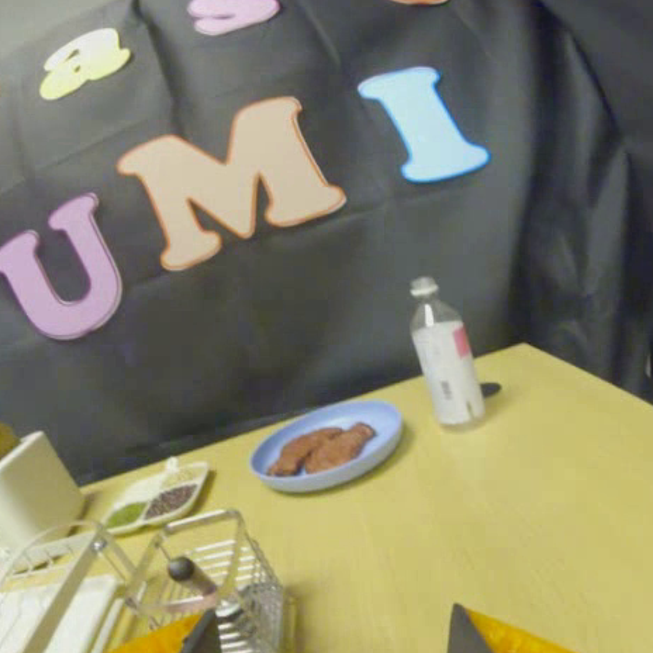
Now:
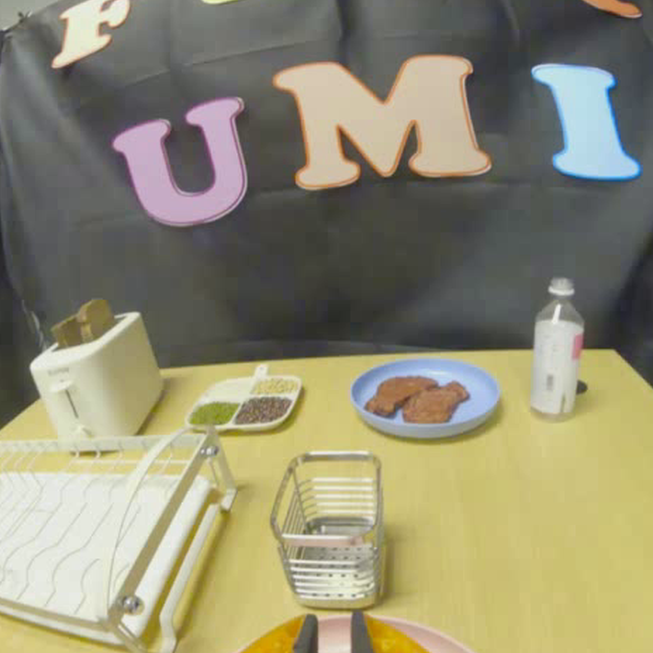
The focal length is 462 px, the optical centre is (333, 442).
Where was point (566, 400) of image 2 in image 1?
[472, 404]
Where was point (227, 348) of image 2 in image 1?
[147, 453]
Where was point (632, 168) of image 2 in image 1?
[481, 155]
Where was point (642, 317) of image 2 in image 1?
[544, 302]
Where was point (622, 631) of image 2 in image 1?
[609, 636]
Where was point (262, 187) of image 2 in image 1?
[135, 280]
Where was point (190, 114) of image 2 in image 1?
[53, 220]
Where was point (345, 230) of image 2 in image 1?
[225, 302]
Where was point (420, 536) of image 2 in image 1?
[331, 588]
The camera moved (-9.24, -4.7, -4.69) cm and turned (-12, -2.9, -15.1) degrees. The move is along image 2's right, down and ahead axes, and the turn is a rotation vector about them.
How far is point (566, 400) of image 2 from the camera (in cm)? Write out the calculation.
Match in image 1: (472, 404)
Lens distortion: too large to triangulate
Depth ≈ 55.4 cm
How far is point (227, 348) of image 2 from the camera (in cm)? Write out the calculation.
Match in image 1: (147, 453)
Lens distortion: too large to triangulate
Depth ≈ 99.9 cm
